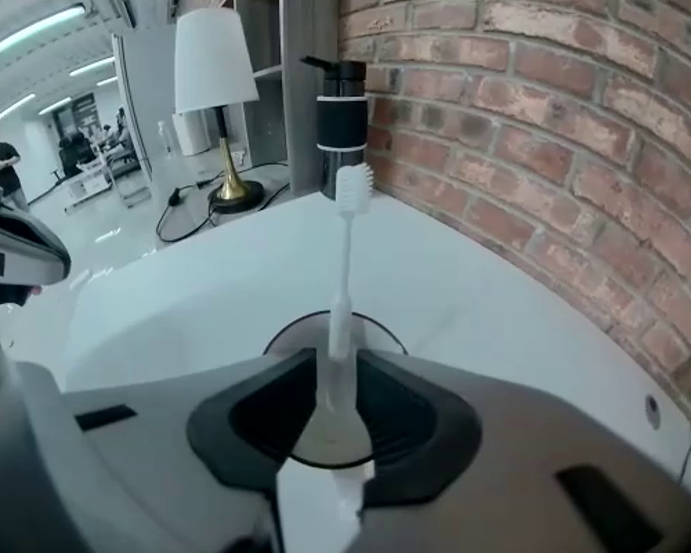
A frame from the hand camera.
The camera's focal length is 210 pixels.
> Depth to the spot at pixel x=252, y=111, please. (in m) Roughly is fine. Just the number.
0.46
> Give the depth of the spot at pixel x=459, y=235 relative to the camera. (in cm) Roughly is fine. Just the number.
34
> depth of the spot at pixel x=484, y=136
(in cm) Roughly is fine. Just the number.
24
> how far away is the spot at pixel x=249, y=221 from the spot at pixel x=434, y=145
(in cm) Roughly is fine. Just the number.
35
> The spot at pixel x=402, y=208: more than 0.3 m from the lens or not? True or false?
true
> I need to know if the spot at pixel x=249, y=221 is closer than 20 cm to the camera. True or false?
false
